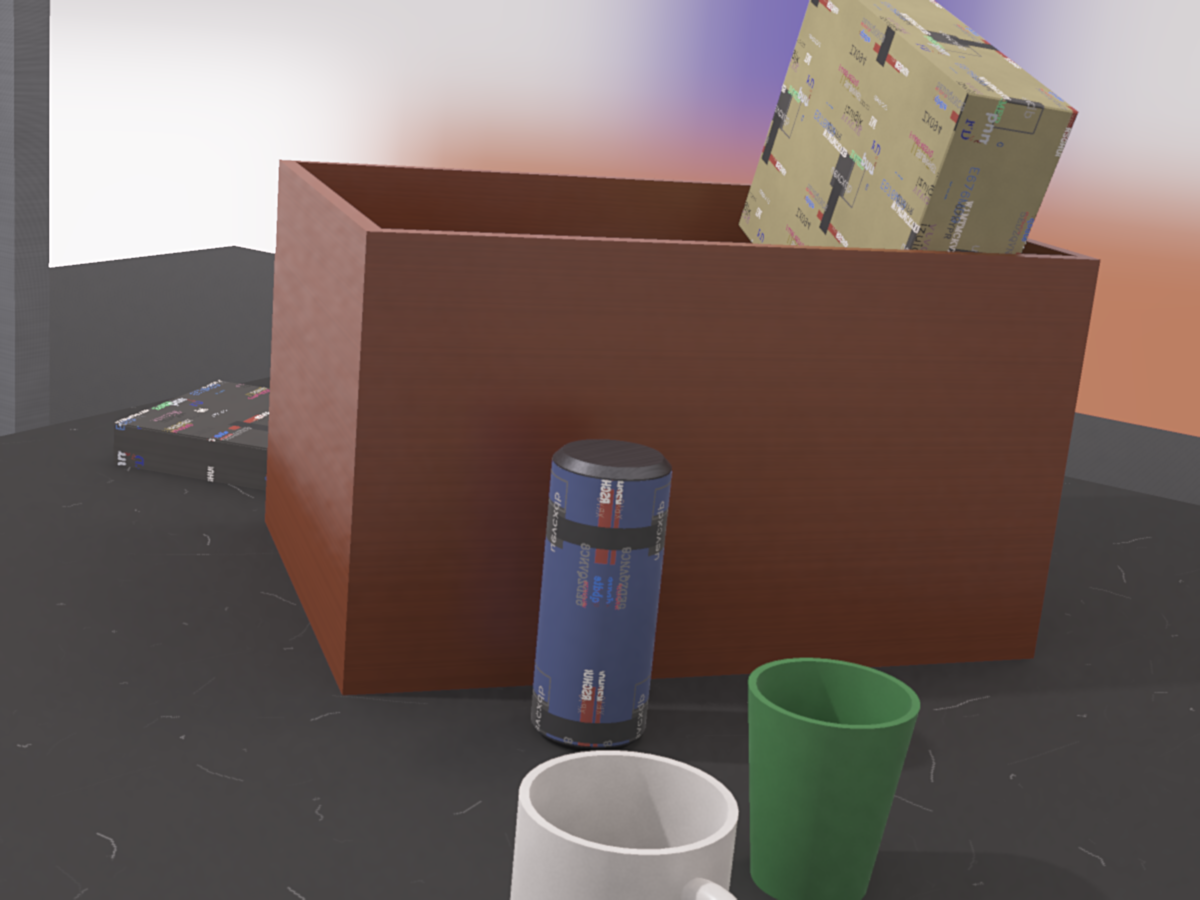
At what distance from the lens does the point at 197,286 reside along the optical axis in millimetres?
6024

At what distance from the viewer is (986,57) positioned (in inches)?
34.22

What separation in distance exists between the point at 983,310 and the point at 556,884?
43.8 centimetres

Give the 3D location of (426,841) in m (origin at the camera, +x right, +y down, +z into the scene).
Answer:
(-0.069, 0.155, 0.668)

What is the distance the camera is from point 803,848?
635 millimetres

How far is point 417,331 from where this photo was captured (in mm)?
756

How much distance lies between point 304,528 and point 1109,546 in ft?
1.823

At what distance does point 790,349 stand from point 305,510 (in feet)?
0.887

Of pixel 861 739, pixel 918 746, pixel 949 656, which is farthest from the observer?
pixel 949 656

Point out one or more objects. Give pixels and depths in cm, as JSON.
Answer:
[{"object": "can", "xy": [600, 593], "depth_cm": 73.4}]

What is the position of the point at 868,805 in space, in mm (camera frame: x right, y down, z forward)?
(100, 133, 630)

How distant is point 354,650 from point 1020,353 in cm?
36.7

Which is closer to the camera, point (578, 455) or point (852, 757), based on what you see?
point (852, 757)

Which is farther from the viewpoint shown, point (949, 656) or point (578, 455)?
point (949, 656)

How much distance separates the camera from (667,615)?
839 mm

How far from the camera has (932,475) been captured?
866 mm

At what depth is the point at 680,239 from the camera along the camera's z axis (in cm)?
105.7

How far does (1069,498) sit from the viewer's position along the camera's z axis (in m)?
1.242
